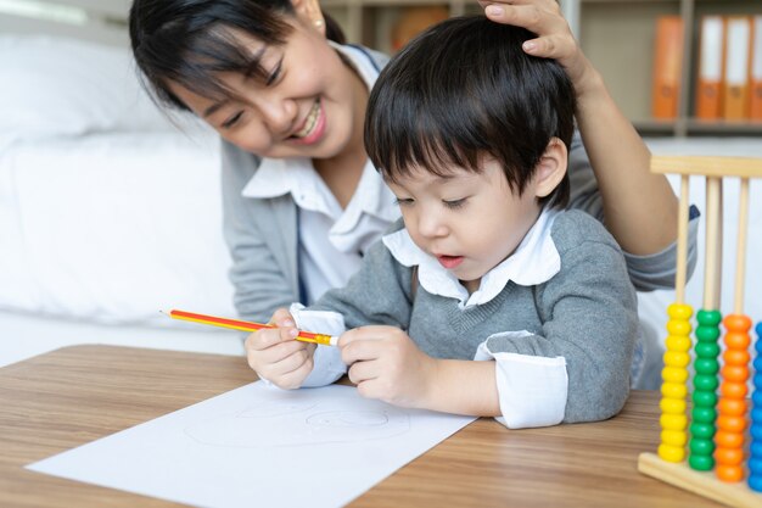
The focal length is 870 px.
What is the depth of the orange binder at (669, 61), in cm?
287.1
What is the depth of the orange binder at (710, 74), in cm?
279.1
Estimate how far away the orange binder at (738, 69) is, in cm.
274.6
